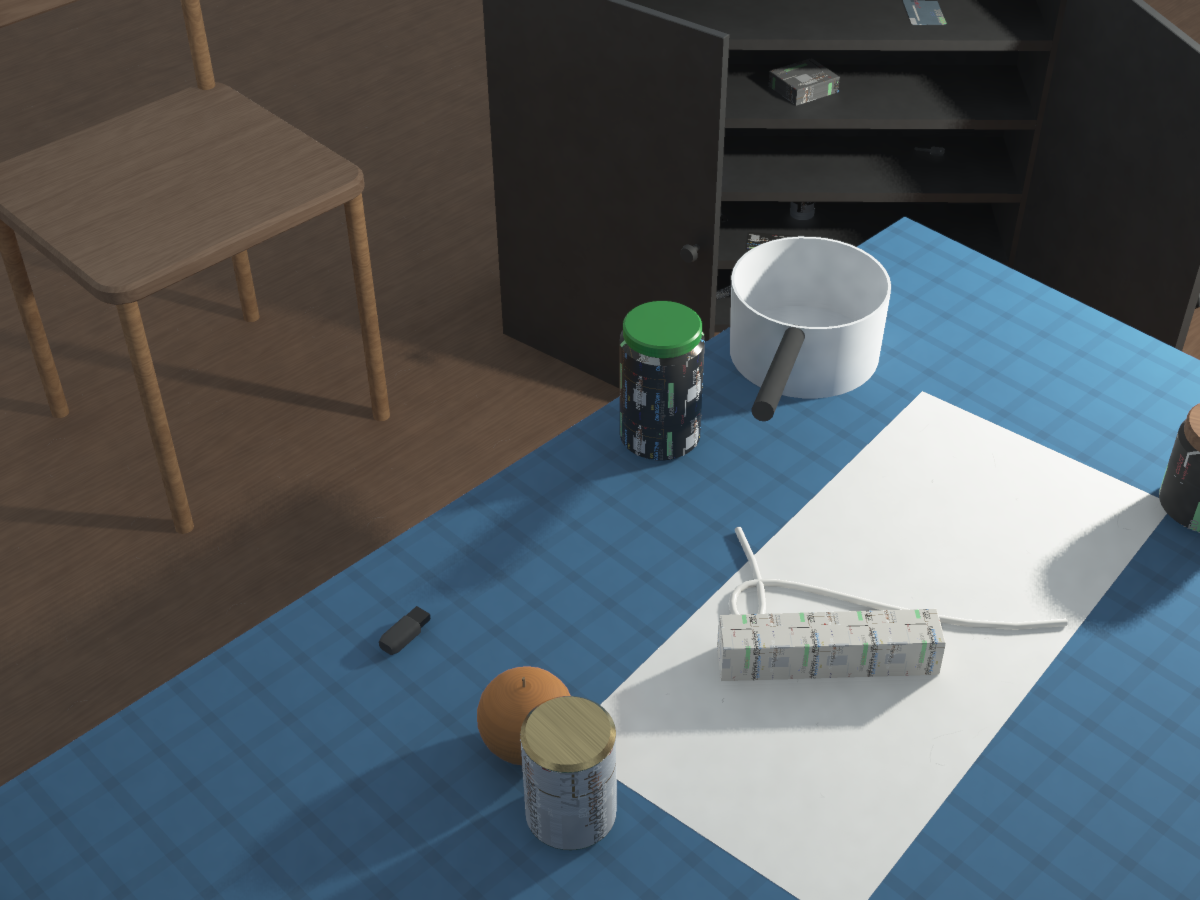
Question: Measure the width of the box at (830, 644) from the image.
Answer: 6 centimeters.

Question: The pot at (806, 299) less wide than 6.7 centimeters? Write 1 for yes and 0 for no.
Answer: 0

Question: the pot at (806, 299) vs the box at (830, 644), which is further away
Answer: The pot.

